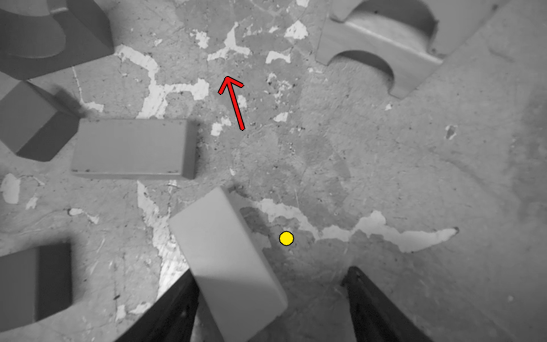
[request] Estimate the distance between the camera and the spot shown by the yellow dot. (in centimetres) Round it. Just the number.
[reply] 10
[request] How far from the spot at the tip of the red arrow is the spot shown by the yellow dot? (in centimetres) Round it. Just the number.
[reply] 10
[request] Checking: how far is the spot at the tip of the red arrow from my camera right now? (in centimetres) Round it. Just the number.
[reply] 12
